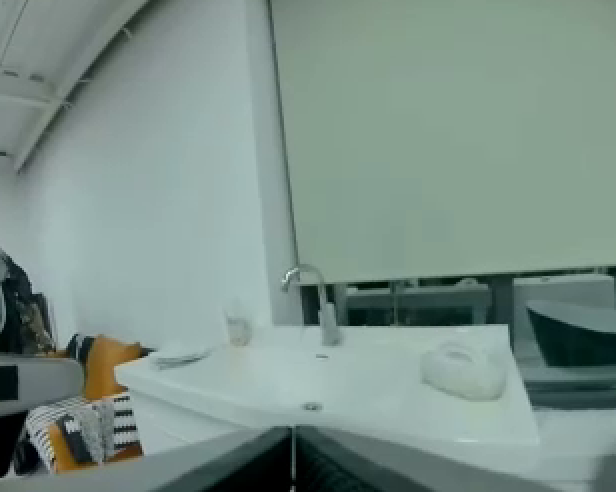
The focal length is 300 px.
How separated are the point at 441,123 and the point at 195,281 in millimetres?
1151

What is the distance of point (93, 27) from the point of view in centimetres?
157.7

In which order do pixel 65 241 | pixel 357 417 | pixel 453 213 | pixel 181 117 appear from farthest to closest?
1. pixel 65 241
2. pixel 181 117
3. pixel 453 213
4. pixel 357 417

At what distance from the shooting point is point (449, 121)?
0.952 m

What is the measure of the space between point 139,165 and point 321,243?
43.76 inches

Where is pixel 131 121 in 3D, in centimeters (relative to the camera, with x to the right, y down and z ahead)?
(-102.1, -74.8, 155.4)

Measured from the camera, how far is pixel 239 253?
3.754ft

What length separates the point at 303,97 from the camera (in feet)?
3.968

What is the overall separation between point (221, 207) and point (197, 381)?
2.376 feet

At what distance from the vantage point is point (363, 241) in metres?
1.080

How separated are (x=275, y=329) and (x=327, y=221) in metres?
0.447

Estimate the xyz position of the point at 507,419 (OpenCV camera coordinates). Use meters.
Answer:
(0.309, 0.258, 0.372)

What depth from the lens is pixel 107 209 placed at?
1667 mm

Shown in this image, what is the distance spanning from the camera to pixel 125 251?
61.58 inches

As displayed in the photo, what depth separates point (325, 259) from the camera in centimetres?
114.7

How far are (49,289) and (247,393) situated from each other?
2804 millimetres

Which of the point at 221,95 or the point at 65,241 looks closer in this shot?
the point at 221,95

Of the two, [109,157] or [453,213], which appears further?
[109,157]

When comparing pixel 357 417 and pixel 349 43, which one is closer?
pixel 357 417

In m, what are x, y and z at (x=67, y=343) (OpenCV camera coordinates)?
(-2.095, 0.808, 2.096)

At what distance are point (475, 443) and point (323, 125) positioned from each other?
112.7cm

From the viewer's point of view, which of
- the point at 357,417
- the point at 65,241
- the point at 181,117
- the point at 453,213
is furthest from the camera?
the point at 65,241

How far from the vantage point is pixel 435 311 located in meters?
1.237
